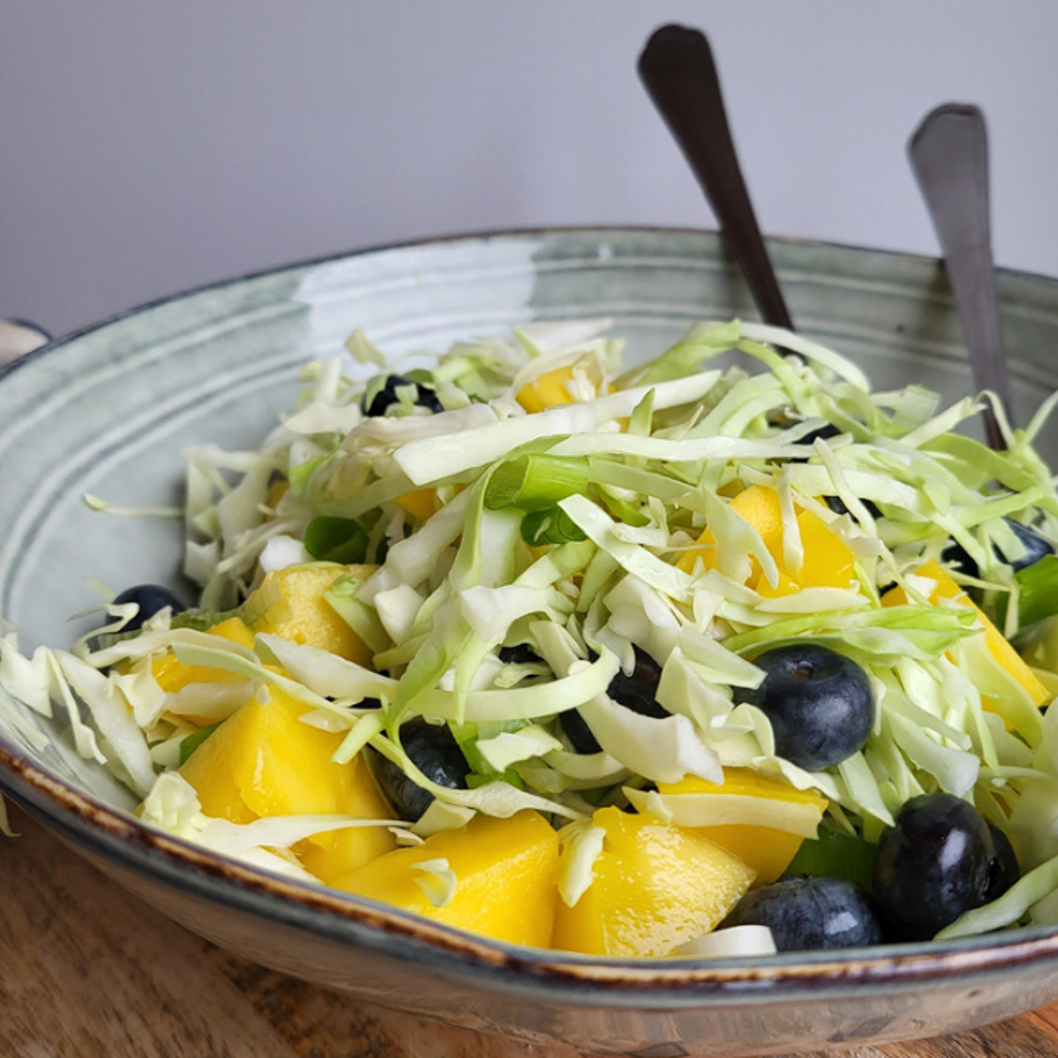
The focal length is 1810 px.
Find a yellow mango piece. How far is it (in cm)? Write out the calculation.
Location: (482, 878)
Edges: (330, 881), (556, 878)
Size in pixels = √((556 - 330)² + (881 - 878)²) = 226 px
Physical size ≈ 2.8 cm
Distance from the camera = focal length × physical size / size in pixels = 1810 × 2.8 / 226 = 22.4 cm
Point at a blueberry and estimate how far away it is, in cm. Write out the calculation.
Location: (809, 914)
Edges: (736, 908), (878, 922)
Size in pixels = √((878 - 736)² + (922 - 908)²) = 143 px
Physical size ≈ 1.7 cm
Distance from the camera = focal length × physical size / size in pixels = 1810 × 1.7 / 143 = 21.5 cm
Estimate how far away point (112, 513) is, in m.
0.301
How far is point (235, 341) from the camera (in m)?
0.330
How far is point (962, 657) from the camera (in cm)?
25.7
